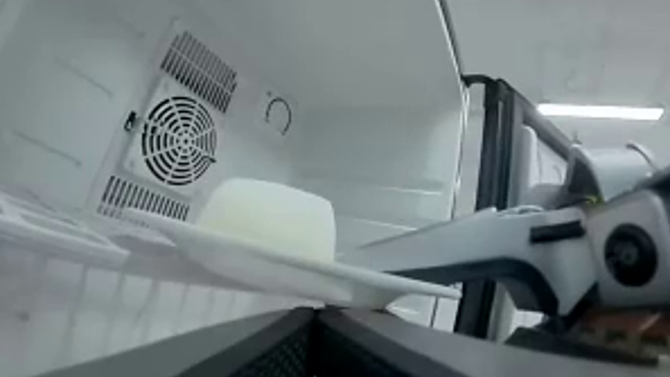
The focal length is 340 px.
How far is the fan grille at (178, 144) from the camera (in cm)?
30.6
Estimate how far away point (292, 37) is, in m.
0.334
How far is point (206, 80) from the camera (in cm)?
33.0
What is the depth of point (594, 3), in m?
2.344
